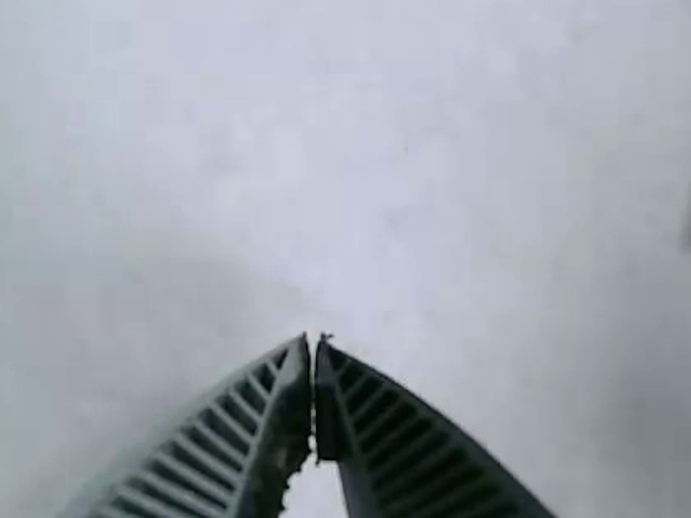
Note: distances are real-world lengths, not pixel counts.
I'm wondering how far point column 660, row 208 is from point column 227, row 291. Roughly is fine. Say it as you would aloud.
four inches
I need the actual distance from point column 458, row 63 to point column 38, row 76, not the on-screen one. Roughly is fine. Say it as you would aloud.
three inches
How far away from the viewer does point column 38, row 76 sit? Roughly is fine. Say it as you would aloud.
six inches
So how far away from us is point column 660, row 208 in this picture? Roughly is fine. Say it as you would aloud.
six inches
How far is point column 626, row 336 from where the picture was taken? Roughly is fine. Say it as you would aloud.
six inches
